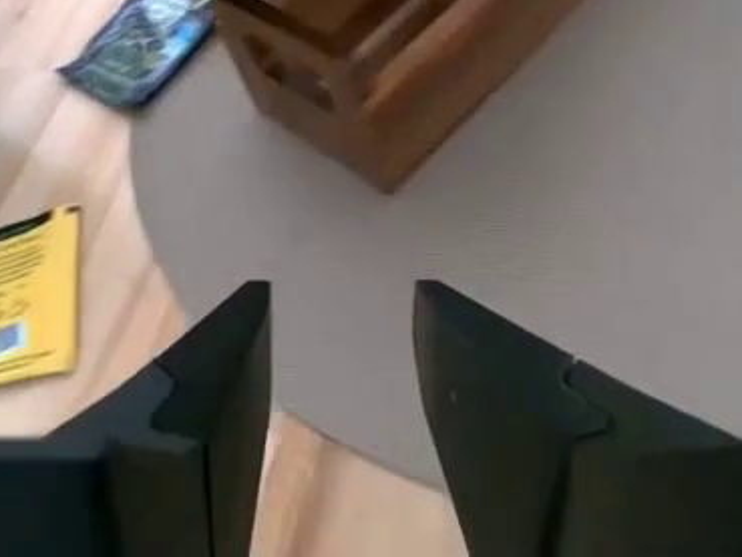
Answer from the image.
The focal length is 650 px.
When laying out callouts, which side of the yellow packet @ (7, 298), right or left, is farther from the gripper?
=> left
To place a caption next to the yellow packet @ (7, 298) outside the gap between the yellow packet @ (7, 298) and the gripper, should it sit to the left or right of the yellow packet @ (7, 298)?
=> left
